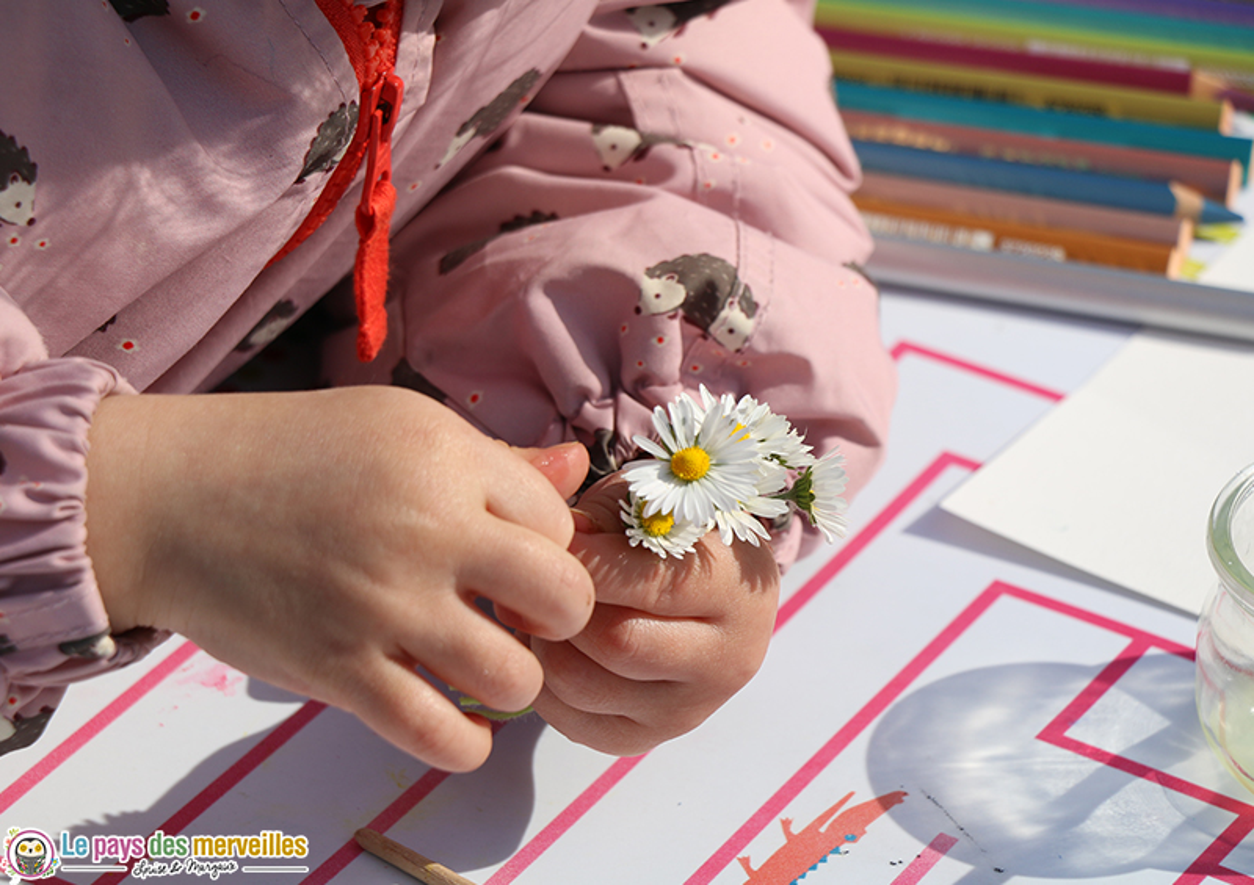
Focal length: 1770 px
<question>At what distance from the camera does the yellow colored pencil located at [1032, 91] appear (cm)?</question>
<answer>40.4</answer>
<question>How far away does the colored pencil located at [1033, 61] sit from the point where this was shot (cm)?</question>
<answer>41.2</answer>
<question>the blue colored pencil located at [1044, 180] further than 80 cm from cam
Answer yes or no.</question>
<answer>No.</answer>
